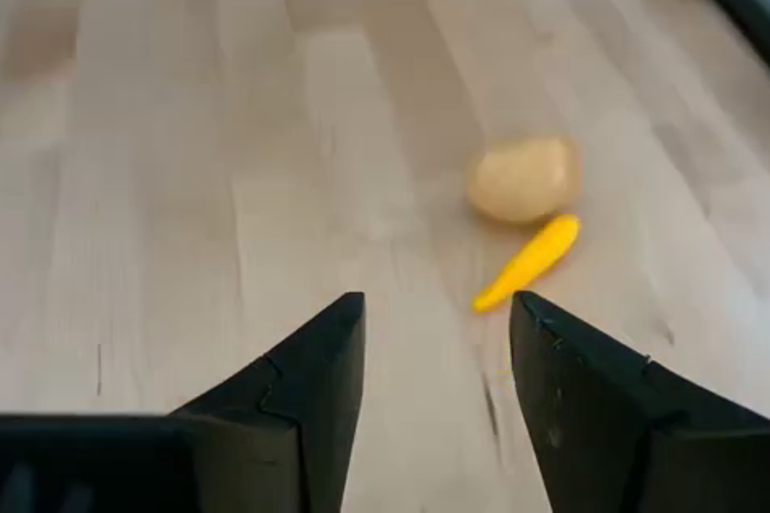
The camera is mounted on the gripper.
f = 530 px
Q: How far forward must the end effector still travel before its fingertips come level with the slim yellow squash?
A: 0.128 m.
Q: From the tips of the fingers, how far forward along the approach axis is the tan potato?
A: 0.138 m.
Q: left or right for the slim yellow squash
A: Right.
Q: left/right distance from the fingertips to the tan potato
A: 0.049 m right.
